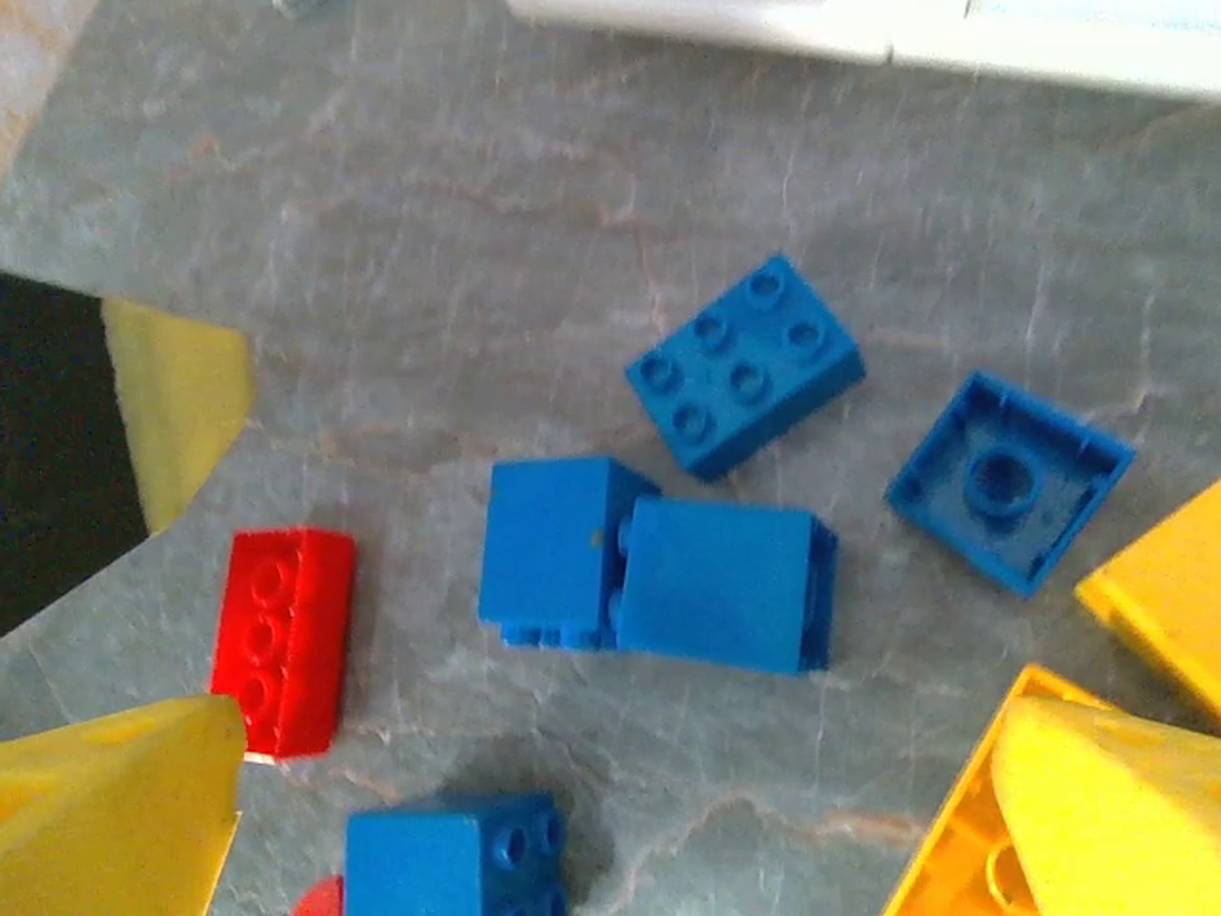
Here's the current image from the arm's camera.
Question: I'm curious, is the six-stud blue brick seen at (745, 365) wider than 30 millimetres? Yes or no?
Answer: Yes

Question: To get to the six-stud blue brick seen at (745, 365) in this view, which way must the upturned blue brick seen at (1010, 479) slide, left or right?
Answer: Left

